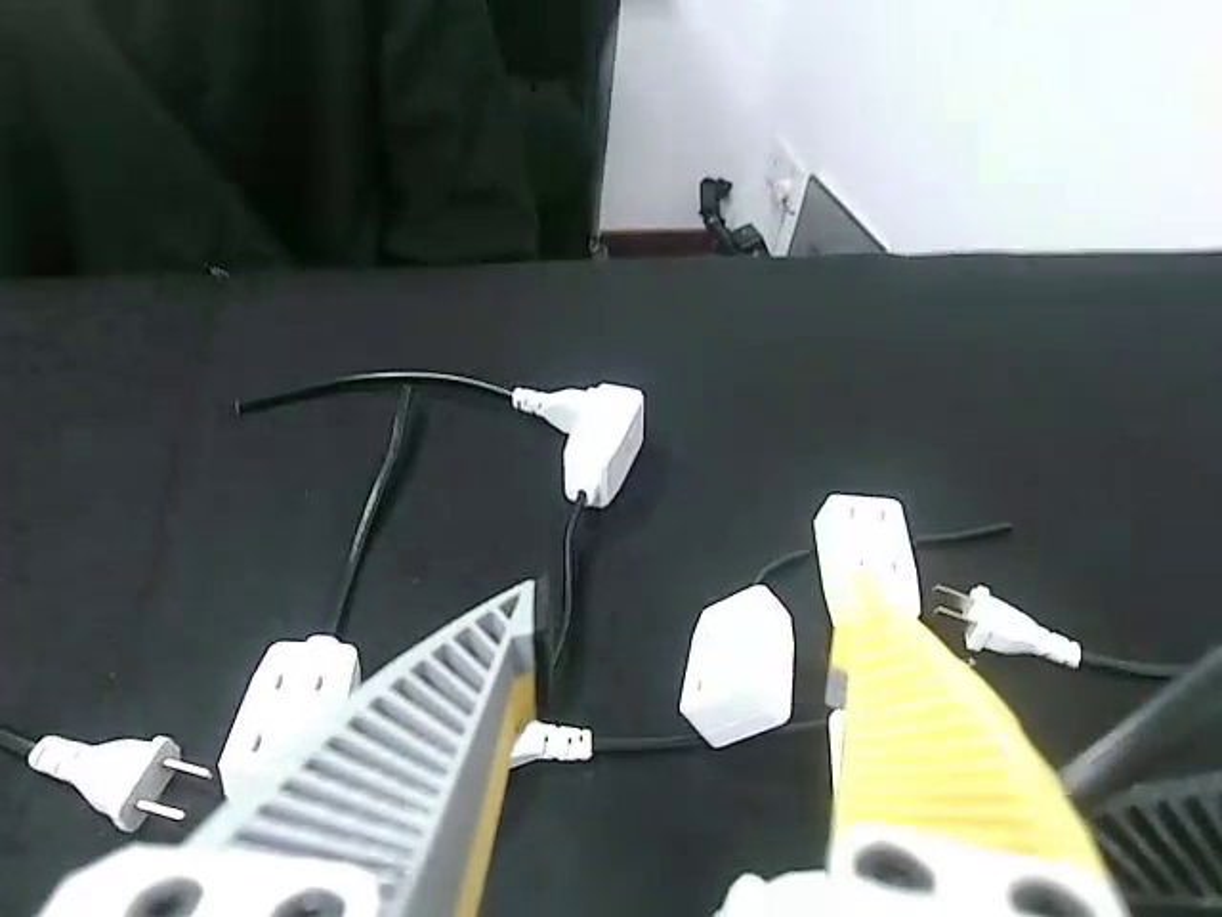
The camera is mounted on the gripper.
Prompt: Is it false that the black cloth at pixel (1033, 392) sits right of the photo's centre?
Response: no

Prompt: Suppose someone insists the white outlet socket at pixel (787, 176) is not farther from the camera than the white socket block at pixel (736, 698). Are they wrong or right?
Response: wrong

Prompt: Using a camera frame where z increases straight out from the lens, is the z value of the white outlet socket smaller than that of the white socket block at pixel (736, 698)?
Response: no

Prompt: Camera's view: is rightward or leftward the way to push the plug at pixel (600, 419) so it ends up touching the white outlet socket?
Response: rightward

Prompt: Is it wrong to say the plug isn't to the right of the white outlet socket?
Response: no

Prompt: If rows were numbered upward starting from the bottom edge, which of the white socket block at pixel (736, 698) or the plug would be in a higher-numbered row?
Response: the plug

